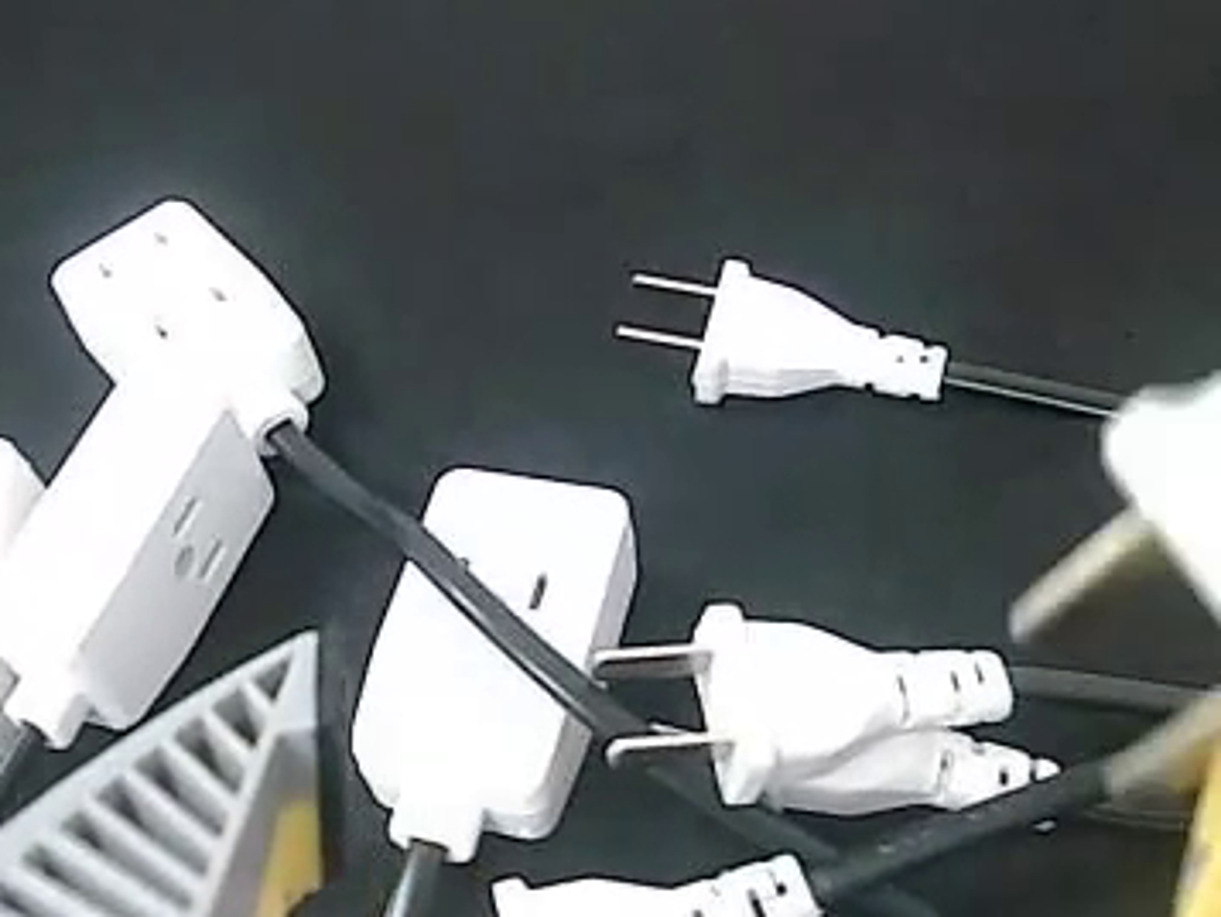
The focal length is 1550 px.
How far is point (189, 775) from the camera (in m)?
0.105
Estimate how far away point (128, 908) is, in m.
0.094
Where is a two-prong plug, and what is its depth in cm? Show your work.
Position in the image: (822, 723)
Edge pixels: (806, 810), (838, 638)
Apparent size = sqrt((838 - 806)^2 + (810 - 638)^2) = 175 px
Actual size ≈ 2.3 cm
Distance from the camera = focal length * actual size / apparent size = 1550 * 2.3 / 175 = 20.4 cm
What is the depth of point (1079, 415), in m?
0.252
